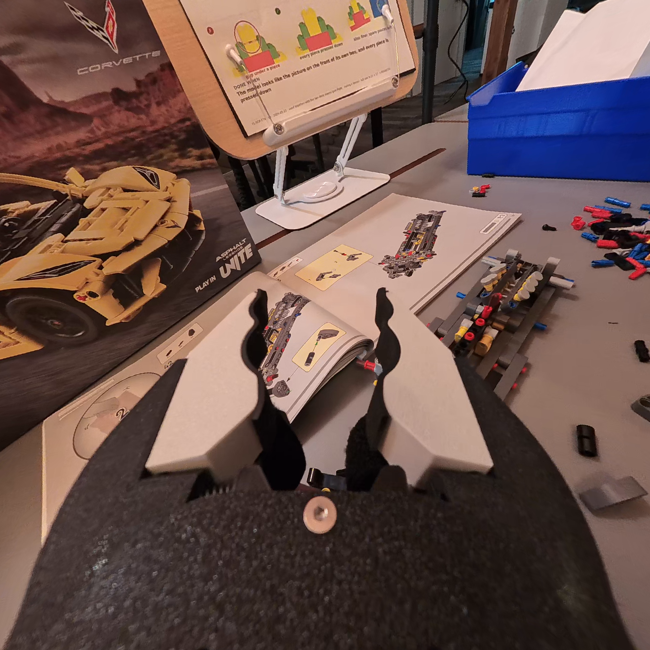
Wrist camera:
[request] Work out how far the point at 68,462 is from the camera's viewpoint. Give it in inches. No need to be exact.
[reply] around 9 in
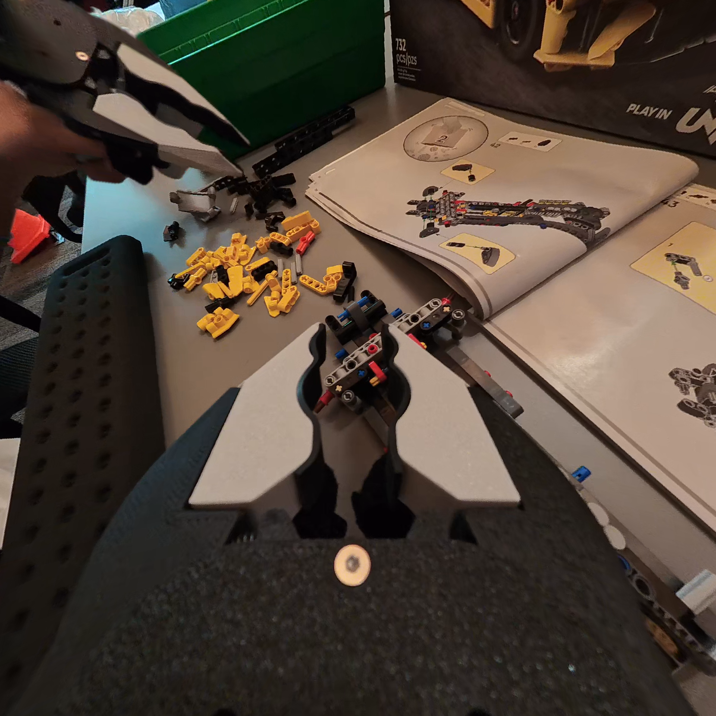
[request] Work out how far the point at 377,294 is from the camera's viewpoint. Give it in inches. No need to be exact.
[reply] around 9 in
